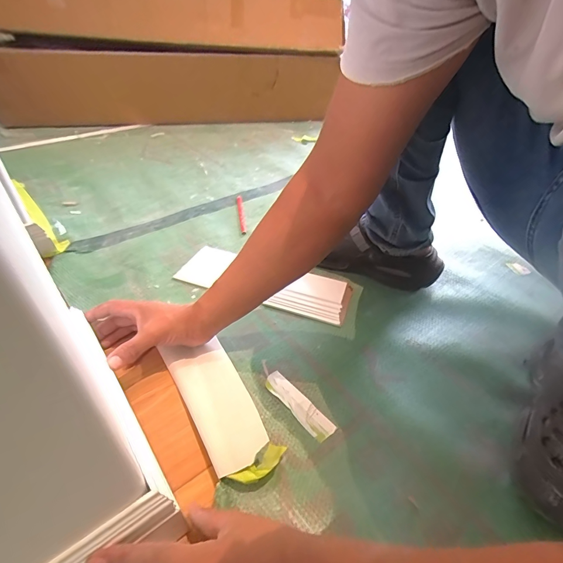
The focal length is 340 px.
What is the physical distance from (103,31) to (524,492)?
155.1 centimetres

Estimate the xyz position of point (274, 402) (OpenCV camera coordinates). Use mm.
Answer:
(-9, 158, 450)

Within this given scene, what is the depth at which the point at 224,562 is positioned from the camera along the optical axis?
0.255m

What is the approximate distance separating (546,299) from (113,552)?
725 millimetres

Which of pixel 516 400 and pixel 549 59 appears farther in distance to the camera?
pixel 516 400

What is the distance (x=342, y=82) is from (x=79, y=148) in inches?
38.95

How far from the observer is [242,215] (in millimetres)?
801

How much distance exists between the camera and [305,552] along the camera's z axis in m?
0.266

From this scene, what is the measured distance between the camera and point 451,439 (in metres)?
0.420

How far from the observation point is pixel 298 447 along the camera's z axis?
15.96 inches

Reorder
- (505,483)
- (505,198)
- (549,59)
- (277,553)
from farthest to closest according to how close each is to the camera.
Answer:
(505,198) > (505,483) > (277,553) > (549,59)

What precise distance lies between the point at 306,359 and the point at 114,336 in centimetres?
28.0

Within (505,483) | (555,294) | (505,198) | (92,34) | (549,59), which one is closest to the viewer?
(549,59)

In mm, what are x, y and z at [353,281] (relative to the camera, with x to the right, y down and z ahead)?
(130, 1, 617)

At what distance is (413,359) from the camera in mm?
510

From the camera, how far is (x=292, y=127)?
1303 mm

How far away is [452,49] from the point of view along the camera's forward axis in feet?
0.861

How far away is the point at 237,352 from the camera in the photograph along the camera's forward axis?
504mm

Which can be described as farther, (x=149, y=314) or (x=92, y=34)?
(x=92, y=34)

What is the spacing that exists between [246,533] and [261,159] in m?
0.971

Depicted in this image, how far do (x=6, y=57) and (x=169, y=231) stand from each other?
80.4 centimetres

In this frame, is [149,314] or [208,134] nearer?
[149,314]

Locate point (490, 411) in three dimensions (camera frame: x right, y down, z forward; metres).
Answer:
(0.274, 0.170, 0.450)
